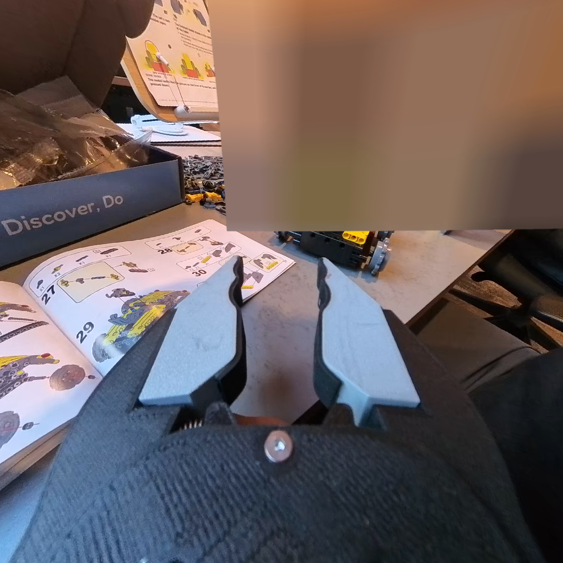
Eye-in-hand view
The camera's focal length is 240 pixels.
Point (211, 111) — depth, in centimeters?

52

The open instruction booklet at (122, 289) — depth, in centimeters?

17

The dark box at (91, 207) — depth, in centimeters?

22

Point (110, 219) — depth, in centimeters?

24

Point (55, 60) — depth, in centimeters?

26

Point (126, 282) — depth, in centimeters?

17

